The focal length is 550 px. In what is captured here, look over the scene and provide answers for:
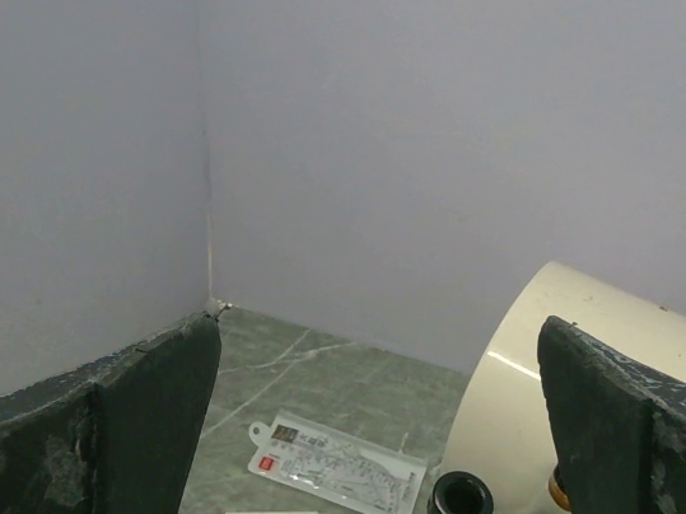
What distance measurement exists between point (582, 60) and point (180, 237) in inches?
18.97

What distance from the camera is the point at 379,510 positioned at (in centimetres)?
54.6

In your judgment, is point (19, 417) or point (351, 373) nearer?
point (19, 417)

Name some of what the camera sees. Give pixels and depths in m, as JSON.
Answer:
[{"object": "card packet", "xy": [334, 451], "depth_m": 0.599}]

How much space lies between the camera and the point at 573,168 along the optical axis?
540 mm

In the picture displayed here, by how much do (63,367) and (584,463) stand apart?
520 mm

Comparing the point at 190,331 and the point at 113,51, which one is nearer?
the point at 190,331

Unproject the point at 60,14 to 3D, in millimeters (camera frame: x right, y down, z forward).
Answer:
(-207, -179, 427)

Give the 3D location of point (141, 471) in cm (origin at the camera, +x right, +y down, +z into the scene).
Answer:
(-3.7, 4.0, 10.6)

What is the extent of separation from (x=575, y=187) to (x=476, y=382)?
0.817ft

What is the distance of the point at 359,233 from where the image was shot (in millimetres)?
670

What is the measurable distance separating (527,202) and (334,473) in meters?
0.353

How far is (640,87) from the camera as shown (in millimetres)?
483

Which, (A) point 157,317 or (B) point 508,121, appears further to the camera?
(A) point 157,317

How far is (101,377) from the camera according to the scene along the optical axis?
0.322 feet

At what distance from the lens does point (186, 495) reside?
552mm

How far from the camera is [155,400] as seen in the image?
111mm

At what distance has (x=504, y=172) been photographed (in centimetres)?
56.8
